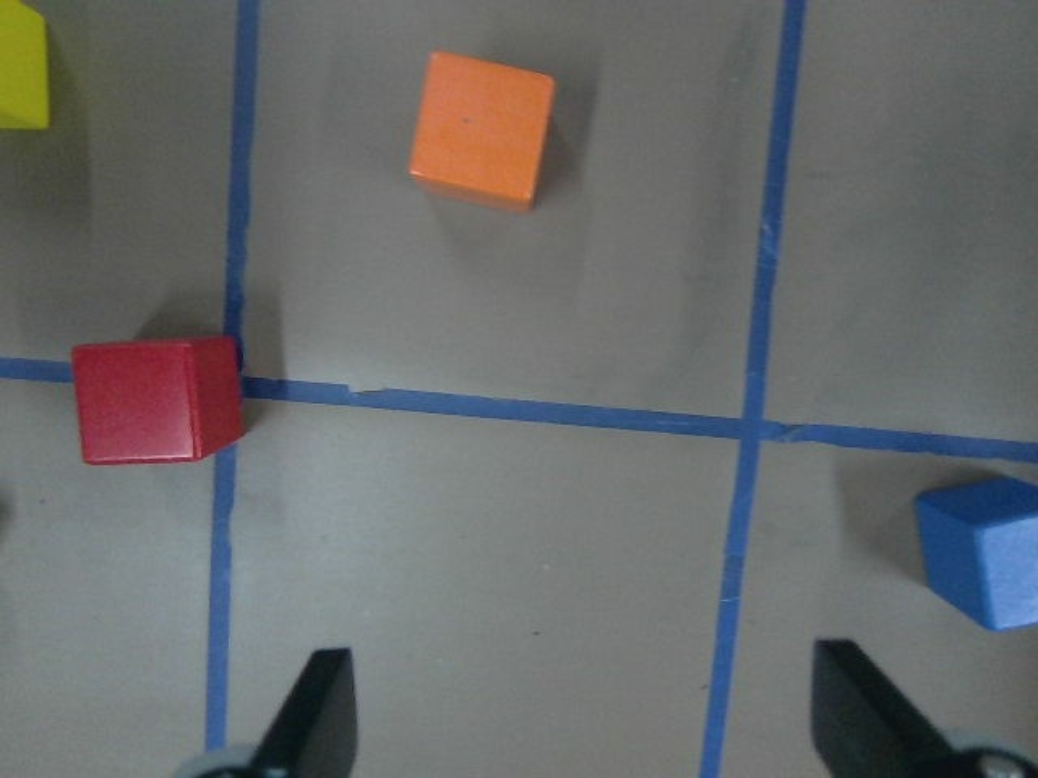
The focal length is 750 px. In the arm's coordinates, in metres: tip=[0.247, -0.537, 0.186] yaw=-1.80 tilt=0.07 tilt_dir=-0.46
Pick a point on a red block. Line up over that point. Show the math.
Red block: pixel (159, 401)
Spot straight below the gripper: (542, 494)
Error right in the picture ≈ -0.152 m
Error up in the picture ≈ 0.051 m
Picture right, in the arm's axes = (cos(yaw), sin(yaw)) = (cos(-1.80), sin(-1.80)) = (-0.227, -0.974)
Picture up, in the arm's axes = (-sin(yaw), cos(yaw)) = (0.974, -0.227)
Move = error right × picture right + error up × picture up = -0.152 × (-0.227, -0.974) + 0.051 × (0.974, -0.227) = (0.084, 0.136) m
Target = tip + move = (0.247, -0.537) + (0.084, 0.136) = (0.331, -0.401) m
Distance to move = √(0.084² + 0.136²) = 0.160 m
Already lined up (within 0.02 m)? 0.160 ≥ 0.02, so no
